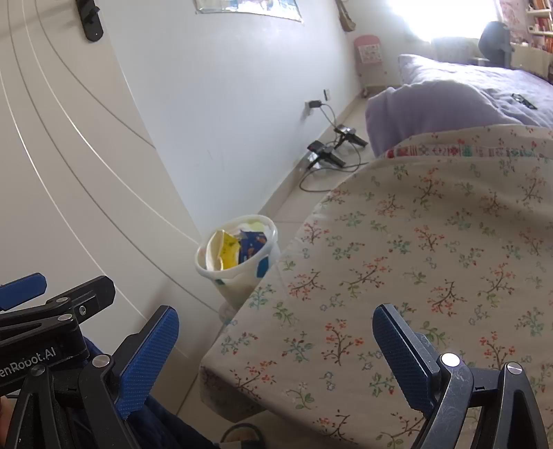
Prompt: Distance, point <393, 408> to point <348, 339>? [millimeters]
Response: 113

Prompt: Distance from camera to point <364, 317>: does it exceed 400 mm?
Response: no

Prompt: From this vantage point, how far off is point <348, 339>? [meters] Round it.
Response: 0.26

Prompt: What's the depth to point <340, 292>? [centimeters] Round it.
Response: 32

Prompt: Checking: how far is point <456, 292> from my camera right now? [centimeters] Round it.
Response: 25

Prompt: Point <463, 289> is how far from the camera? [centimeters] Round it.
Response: 24

